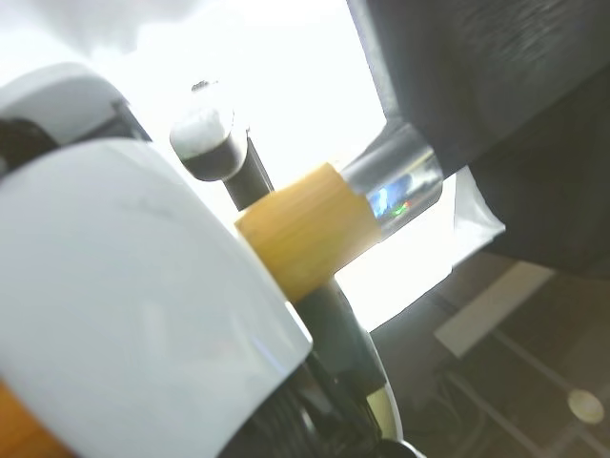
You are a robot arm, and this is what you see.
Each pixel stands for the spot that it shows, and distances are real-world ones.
distance from the spot at (x=467, y=307) to the spot at (x=506, y=365): 0.5 meters
the spot at (x=471, y=345) to the spot at (x=402, y=368) straight line: 0.5 meters
est. distance the spot at (x=389, y=330) to the spot at (x=575, y=300): 1.3 meters
the spot at (x=454, y=322) depth from viewpoint: 2.1 meters
